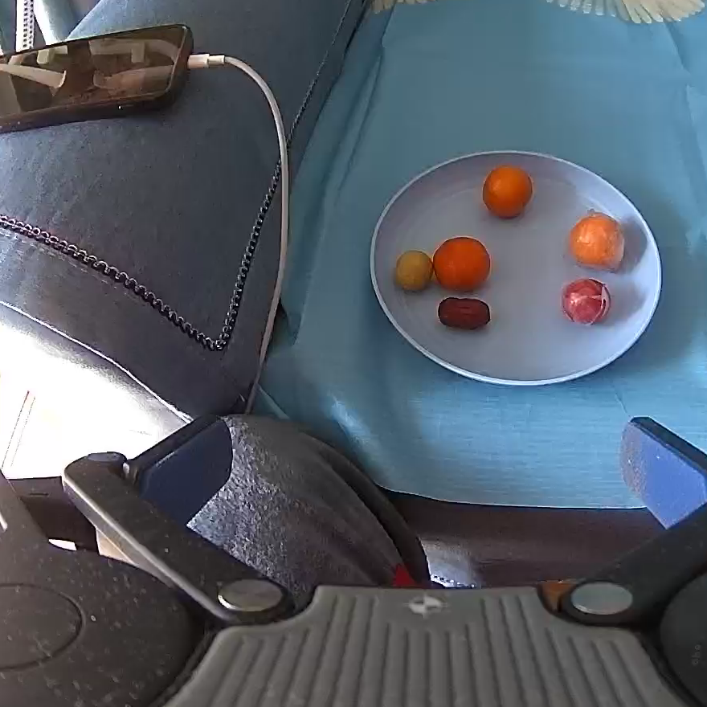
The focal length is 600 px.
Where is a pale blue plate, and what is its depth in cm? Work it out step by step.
Location: (529, 344)
Endpoints: (370, 268), (660, 268)
Apparent size = 660 - 370 = 290 px
True size ~ 20.1 cm
Distance from the camera = focal length * true size / apparent size = 600 * 20.1 / 290 = 41.6 cm
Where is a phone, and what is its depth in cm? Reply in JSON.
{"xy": [101, 75], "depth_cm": 31.6}
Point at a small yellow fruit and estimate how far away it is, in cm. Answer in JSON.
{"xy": [414, 271], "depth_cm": 40.1}
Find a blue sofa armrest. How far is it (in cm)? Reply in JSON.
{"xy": [124, 243], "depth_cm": 28.3}
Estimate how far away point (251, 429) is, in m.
0.329
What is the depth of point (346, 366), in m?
0.369
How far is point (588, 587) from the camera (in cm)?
6.1
